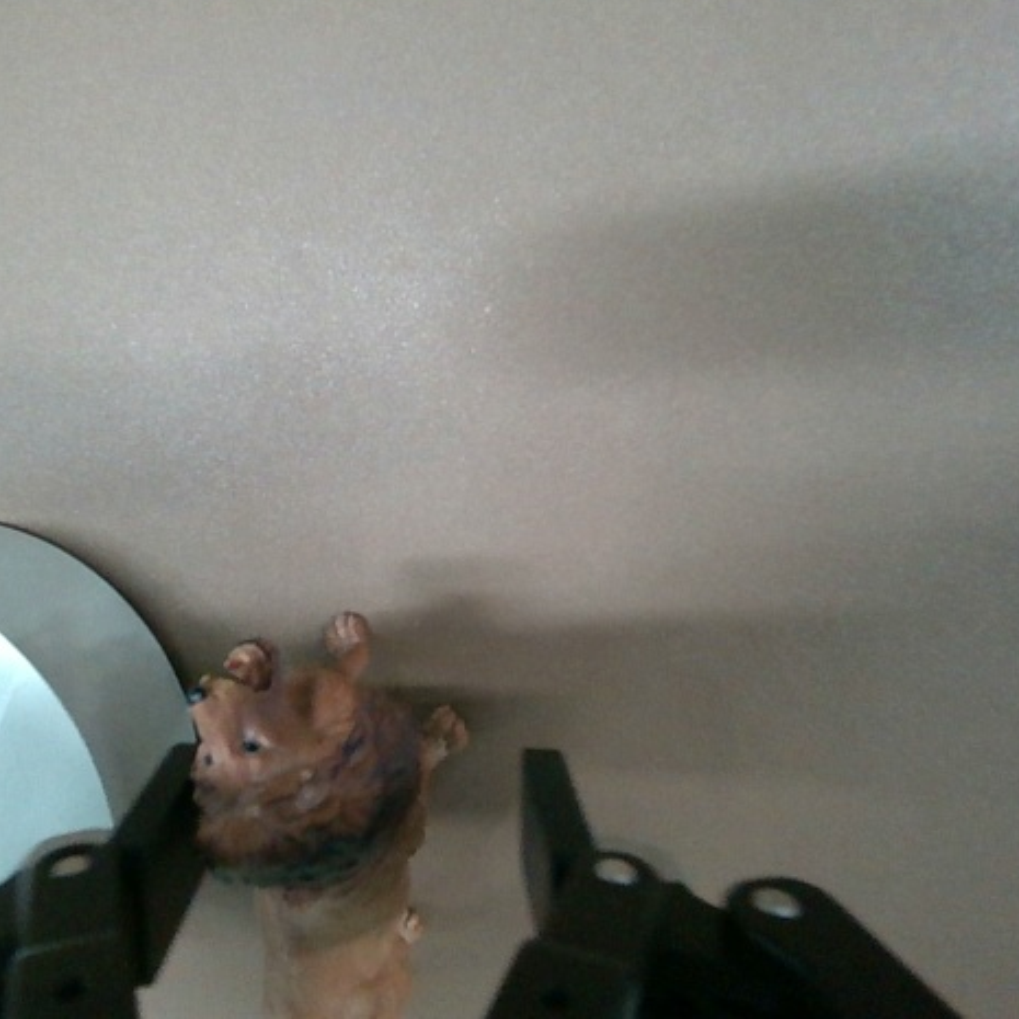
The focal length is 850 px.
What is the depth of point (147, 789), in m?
0.139
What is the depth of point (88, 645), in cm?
18.9
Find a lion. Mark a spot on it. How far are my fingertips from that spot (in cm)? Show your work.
Where the fingertips would meet: pixel (365, 823), depth ≈ 16.4 cm
Lion: pixel (312, 765), depth ≈ 12.6 cm
Ahead = object depth − fingertip depth = 12.6 − 16.4 = -3.8 cm
Right of the fingertips ≈ -0.6 cm
Down from the fingertips ≈ -2.3 cm
Total distance = √(ahead² + right² + down²) = √((-3.8)² + (-0.6)² + (-2.3)²) = 4.5 cm
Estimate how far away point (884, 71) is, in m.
0.147
